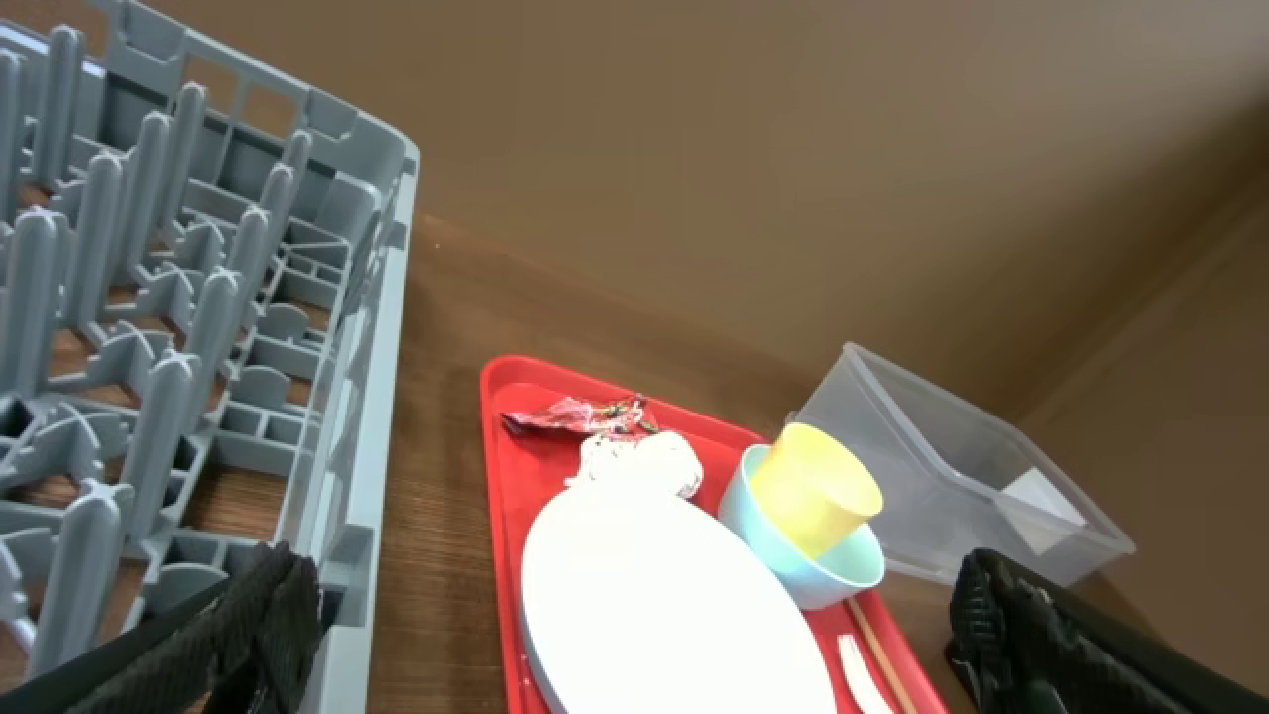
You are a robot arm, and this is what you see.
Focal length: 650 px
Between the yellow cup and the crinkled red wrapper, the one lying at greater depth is the crinkled red wrapper.
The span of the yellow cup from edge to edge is 7 centimetres.
